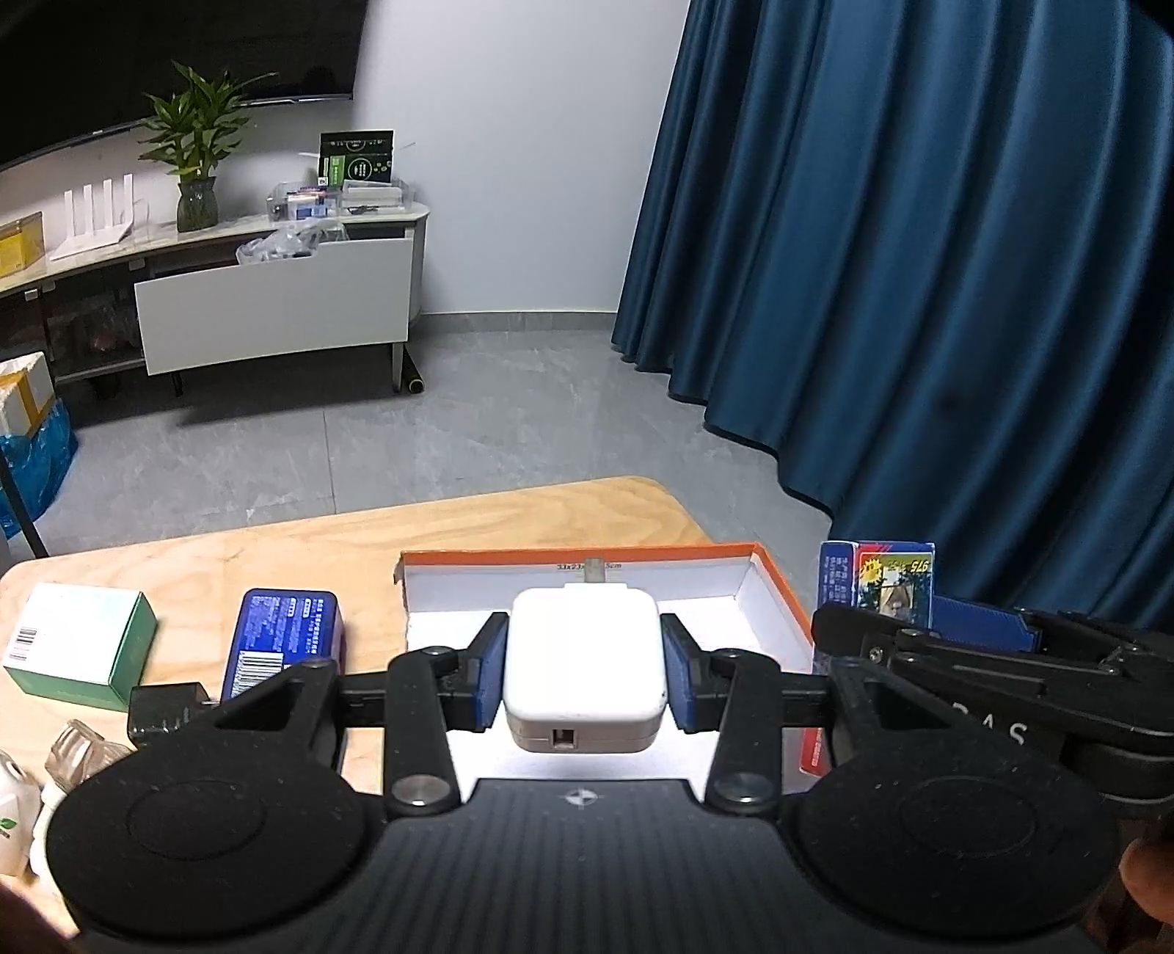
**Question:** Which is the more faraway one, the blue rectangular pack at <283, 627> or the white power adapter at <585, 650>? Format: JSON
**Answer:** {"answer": "blue rectangular pack"}

